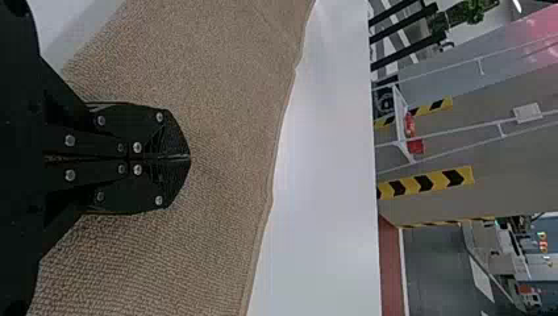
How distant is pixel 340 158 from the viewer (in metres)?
0.407

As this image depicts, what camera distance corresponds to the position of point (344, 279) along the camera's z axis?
1.100 ft

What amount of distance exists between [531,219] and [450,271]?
7.958 m

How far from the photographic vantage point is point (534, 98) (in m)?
1.805

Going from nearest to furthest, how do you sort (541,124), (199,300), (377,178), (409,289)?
(199,300) → (541,124) → (377,178) → (409,289)

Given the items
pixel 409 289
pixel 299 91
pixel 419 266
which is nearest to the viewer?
pixel 299 91

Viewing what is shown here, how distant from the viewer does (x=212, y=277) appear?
199 millimetres

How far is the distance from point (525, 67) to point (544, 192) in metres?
0.856

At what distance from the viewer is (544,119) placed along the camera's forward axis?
1.719 meters

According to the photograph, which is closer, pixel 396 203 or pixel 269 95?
pixel 269 95

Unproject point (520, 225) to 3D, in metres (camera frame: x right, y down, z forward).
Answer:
(7.225, 2.104, 8.623)

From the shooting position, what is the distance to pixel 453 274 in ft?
13.364

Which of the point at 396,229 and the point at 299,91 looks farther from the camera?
the point at 396,229

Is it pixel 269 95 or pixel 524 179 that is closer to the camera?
pixel 269 95

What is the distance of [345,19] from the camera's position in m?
0.590

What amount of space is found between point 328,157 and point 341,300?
0.566 feet

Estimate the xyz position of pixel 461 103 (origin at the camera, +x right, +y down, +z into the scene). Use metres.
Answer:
(1.334, -0.401, 2.127)

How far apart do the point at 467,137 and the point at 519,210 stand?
749 mm

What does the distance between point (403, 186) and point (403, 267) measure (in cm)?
102.0

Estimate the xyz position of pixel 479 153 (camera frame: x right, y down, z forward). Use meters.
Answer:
(1.293, -0.022, 1.866)

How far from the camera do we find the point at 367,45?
0.665m

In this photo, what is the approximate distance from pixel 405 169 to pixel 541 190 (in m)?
0.842

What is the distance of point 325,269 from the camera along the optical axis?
31.0cm
